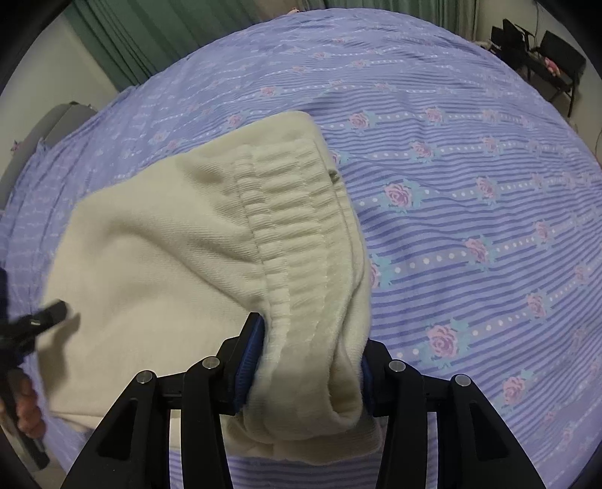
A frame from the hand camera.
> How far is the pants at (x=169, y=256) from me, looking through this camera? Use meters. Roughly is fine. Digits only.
0.12
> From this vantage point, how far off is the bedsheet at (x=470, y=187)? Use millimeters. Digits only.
139
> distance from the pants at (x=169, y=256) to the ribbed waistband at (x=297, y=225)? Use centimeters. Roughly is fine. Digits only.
8
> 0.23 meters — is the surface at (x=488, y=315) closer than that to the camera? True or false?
True.
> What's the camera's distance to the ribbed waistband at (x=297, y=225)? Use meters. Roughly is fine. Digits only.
0.11
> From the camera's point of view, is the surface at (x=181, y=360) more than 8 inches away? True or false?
False.
